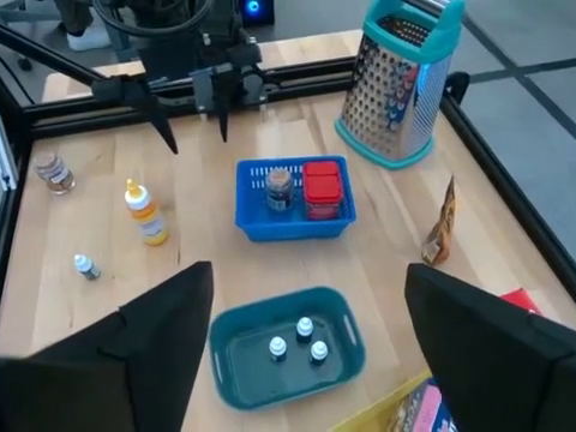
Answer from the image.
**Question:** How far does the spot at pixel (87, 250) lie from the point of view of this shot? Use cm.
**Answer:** 53.5 centimeters

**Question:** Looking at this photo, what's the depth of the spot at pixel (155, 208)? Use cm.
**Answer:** 49.5 centimeters

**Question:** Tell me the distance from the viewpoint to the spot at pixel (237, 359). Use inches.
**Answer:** 17.7 inches

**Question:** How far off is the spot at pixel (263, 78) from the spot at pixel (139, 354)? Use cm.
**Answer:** 70.4 centimeters

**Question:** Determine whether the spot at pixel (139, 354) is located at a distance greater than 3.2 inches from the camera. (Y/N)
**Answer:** N

